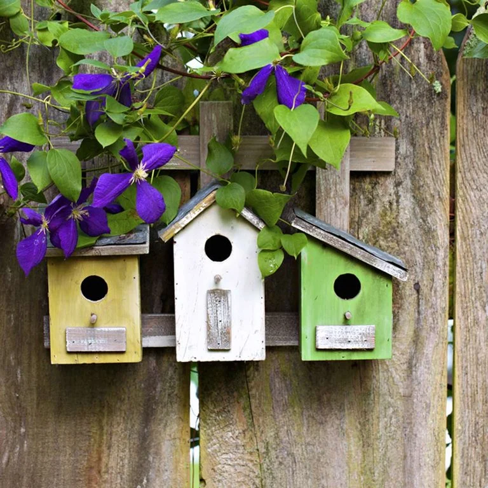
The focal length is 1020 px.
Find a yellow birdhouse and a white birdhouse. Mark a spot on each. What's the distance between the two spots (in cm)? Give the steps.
Yellow birdhouse: at (96, 301), depth ≈ 98.5 cm
White birdhouse: at (216, 282), depth ≈ 98.4 cm
Offset in the image plane ≈ 11.6 cm
Depth offset = 98.5 - 98.4 = 0.1 cm
Distance = sqrt(offset in the image plane^2 + depth offset^2) = sqrt(11.6^2 + 0.1^2) = 11.6 cm
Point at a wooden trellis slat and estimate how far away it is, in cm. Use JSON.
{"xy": [263, 150], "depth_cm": 103.2}
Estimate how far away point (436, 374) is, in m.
1.079
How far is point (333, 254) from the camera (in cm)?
98.7
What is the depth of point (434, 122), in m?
1.062
